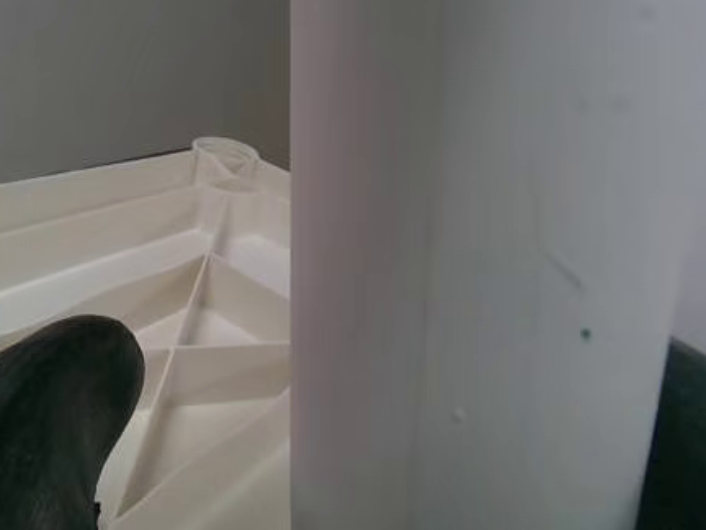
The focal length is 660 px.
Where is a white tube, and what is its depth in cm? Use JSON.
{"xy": [453, 224], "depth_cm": 5.6}
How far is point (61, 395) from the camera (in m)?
0.07
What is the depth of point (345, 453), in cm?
6.5
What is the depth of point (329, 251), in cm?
6.5
